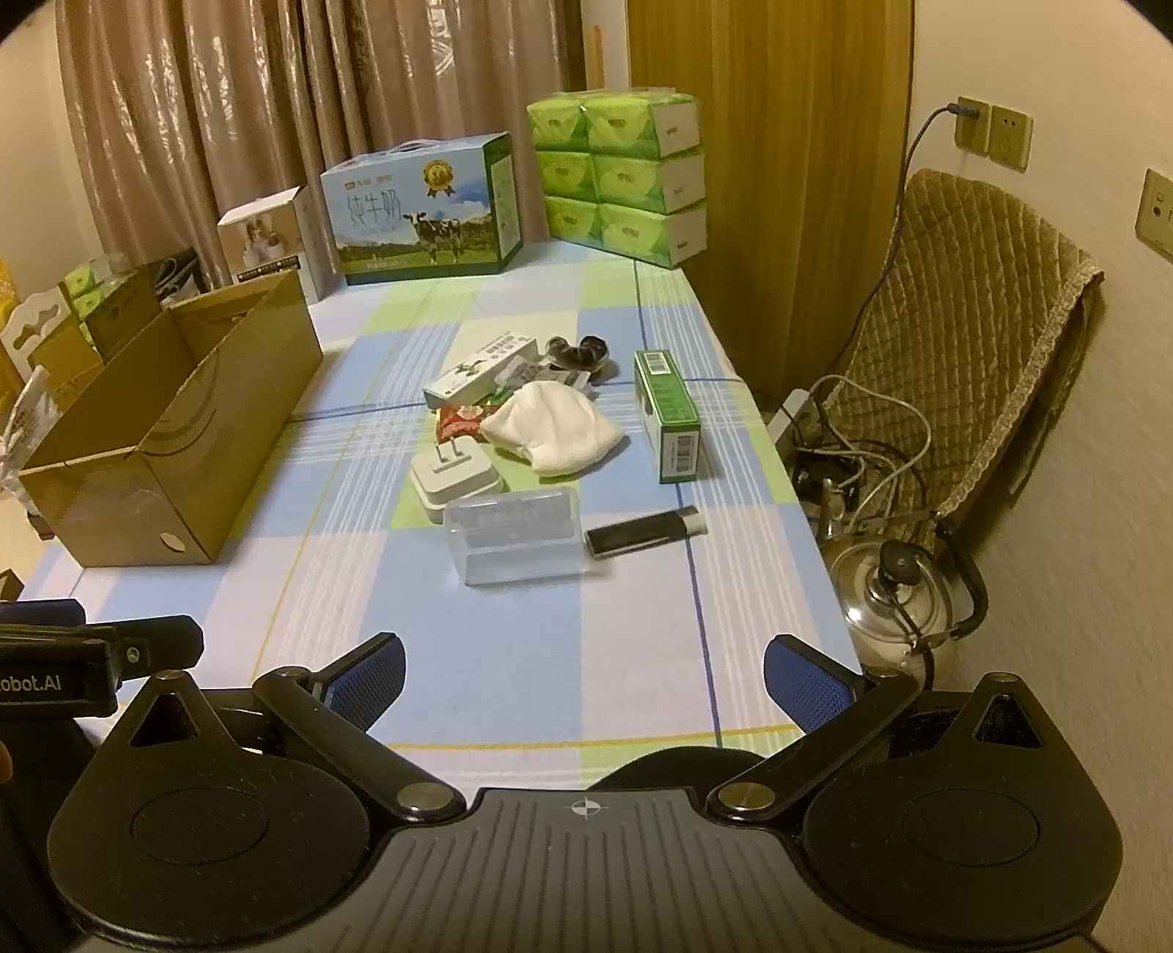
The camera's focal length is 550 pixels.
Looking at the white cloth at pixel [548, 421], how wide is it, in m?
Just about 0.085 meters.
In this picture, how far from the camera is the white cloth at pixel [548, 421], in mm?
The depth is 432 millimeters.
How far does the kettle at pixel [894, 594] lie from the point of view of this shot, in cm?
48.8 centimeters or so.
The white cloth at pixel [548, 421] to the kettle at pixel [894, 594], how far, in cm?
Just about 38.0 centimeters.
